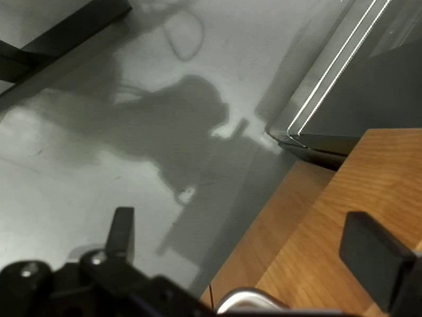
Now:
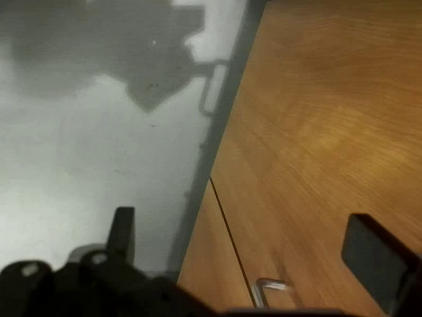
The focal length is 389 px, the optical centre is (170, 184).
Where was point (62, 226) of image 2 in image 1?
hidden
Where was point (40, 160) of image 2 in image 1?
[67, 219]
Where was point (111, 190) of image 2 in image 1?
hidden
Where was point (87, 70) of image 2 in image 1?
[136, 161]
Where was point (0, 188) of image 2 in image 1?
[24, 231]
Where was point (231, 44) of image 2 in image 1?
[259, 179]
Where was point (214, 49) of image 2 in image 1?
[244, 178]
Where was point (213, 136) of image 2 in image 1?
[222, 248]
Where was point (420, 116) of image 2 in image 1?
hidden
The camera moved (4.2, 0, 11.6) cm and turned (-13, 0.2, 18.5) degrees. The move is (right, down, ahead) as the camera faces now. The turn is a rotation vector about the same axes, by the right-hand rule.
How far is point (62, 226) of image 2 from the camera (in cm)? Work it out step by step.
In image 1: hidden, so can't triangulate
Depth ≈ 102.4 cm
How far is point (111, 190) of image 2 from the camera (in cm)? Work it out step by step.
In image 1: hidden, so can't triangulate
Depth ≈ 99.0 cm
